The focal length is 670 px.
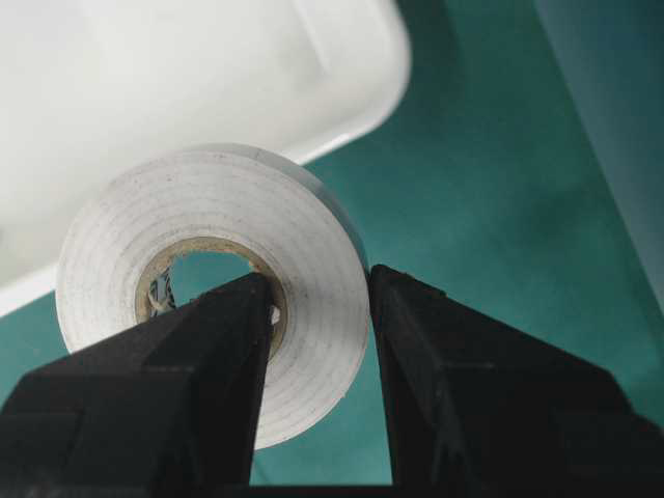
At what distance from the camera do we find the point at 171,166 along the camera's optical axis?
141 millimetres

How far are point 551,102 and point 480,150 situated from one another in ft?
0.142

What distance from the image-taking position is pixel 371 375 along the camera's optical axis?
335mm

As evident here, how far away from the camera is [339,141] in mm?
274

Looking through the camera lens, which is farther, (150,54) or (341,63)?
(341,63)

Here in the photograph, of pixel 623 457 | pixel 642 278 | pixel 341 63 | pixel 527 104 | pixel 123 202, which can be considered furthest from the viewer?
pixel 642 278

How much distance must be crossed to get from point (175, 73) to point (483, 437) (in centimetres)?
22.7

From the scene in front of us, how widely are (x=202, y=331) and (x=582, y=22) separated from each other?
0.288 m

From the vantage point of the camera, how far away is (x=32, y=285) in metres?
0.243

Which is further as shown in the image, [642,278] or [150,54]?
[642,278]

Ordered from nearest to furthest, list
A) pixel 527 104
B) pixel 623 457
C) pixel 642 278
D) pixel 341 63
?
1. pixel 623 457
2. pixel 341 63
3. pixel 527 104
4. pixel 642 278

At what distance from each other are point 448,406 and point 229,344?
39mm

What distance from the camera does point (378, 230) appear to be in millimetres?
322

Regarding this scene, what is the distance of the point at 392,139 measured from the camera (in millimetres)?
315

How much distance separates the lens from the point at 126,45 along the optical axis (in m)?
0.264

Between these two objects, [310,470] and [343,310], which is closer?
[343,310]

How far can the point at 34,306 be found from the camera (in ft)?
0.936

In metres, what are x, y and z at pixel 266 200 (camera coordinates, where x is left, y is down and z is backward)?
(0.014, -0.013, -0.146)

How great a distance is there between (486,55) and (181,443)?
0.910ft

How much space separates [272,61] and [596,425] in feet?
0.793

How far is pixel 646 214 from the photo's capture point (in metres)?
0.349

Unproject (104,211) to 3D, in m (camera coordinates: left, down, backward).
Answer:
(0.048, -0.010, -0.144)

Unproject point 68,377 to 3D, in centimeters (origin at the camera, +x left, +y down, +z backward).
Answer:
(3.3, 1.5, -8.4)
